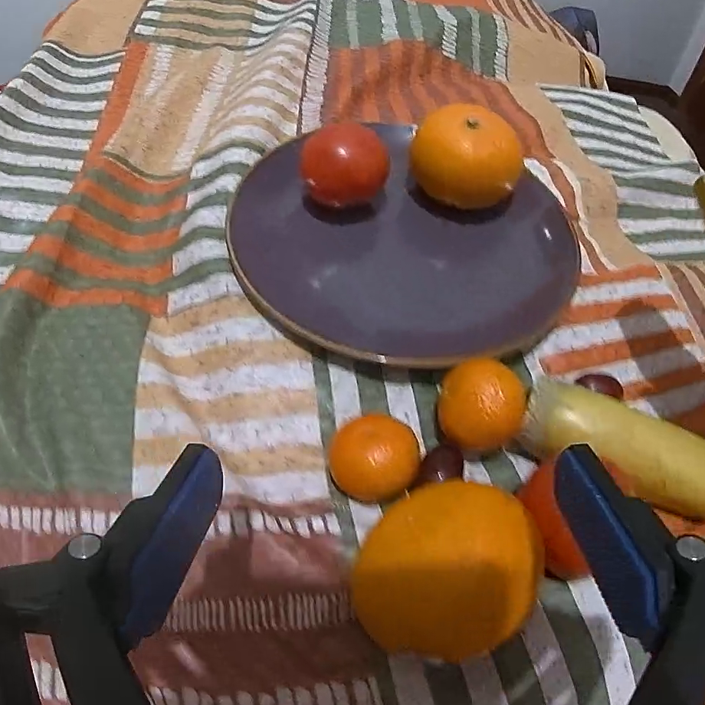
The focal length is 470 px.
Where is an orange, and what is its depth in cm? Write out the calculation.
Pixel: (467, 156)
Edge pixels: (417, 130), (516, 186)
Apparent span = sqrt((516 - 417)^2 + (186 - 130)^2) = 114 px
Actual span ≈ 6.4 cm
Distance from the camera = focal length * actual span / apparent span = 470 * 6.4 / 114 = 26.4 cm
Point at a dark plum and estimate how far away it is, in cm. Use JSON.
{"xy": [439, 463], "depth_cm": 17.2}
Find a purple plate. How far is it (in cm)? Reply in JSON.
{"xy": [404, 281], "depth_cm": 23.7}
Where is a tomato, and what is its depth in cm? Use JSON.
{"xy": [345, 162], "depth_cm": 23.4}
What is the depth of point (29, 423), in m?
0.16
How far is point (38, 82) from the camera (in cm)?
26.9
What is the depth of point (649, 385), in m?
0.22
